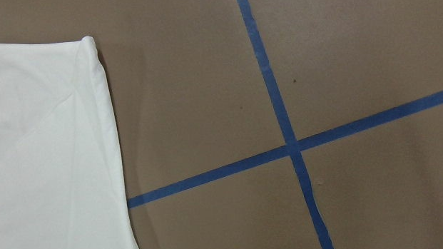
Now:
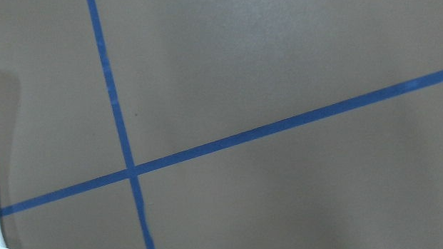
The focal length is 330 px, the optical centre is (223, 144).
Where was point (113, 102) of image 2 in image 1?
[263, 69]
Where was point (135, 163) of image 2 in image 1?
[297, 138]
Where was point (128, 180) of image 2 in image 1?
[288, 157]
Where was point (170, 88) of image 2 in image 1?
[336, 47]
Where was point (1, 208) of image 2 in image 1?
[128, 199]
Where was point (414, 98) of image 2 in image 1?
out of view
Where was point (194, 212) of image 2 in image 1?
[379, 190]
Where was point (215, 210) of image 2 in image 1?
[407, 187]
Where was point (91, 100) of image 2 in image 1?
[235, 69]
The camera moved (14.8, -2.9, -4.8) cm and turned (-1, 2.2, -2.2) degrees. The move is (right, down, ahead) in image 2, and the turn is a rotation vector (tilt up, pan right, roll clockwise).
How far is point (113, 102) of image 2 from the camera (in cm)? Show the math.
In image 1: (263, 69)
Lens distortion: small
Without the rotation = (263, 69) rotated by (1, -2.2, 2.2) degrees = (253, 65)
Disparity in x = 253 - 113 = 140 px
Pixels from centre = 253 - 223 = 30 px
Depth = (focal length * move right - pixels from centre * move ahead) / disparity = (330 * 14.8 - 30 * (-4.8)) / 140 = (4884 - (-144)) / 140 = 5028 / 140 = 35.9 cm
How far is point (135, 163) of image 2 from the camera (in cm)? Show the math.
In image 1: (297, 138)
Lens distortion: small
Without the rotation = (297, 138) rotated by (1, -2.2, 2.2) degrees = (284, 135)
Disparity in x = 284 - 135 = 149 px
Pixels from centre = 284 - 223 = 61 px
Depth = (focal length * move right - pixels from centre * move ahead) / disparity = (330 * 14.8 - 61 * (-4.8)) / 149 = (4884 - (-292.8)) / 149 = 5176.8 / 149 = 34.7 cm
